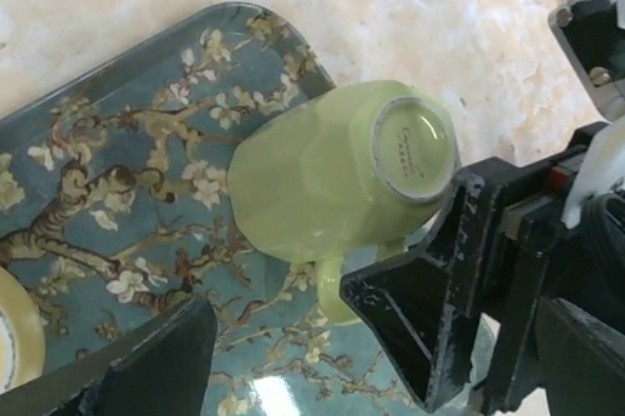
Input: Going by the photo, to move the floral tray located at (x=96, y=197) to where the light green mug is, would you go right or left?
[a] left
[b] right
Output: b
Input: Assess: does a 5 cm forward motion of the gripper take the fingertips past the light green mug?
[a] Yes
[b] No
Output: b
